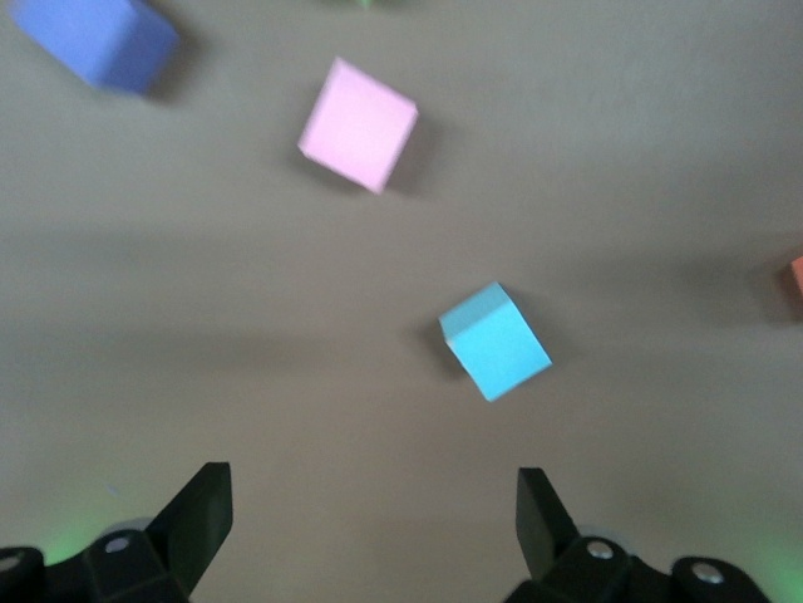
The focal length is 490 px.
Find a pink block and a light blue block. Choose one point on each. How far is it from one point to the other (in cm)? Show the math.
Pink block: pixel (360, 122), depth ≈ 32.3 cm
Light blue block: pixel (489, 336), depth ≈ 36.5 cm
Gap across the image ≈ 17.2 cm
Depth gap = 36.5 - 32.3 = 4.2 cm
Distance = √(gap across the image² + depth gap²) = √(17.2² + 4.2²) = 17.7 cm
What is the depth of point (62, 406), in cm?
44.9
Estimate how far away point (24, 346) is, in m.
0.432
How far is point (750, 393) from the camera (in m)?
0.446
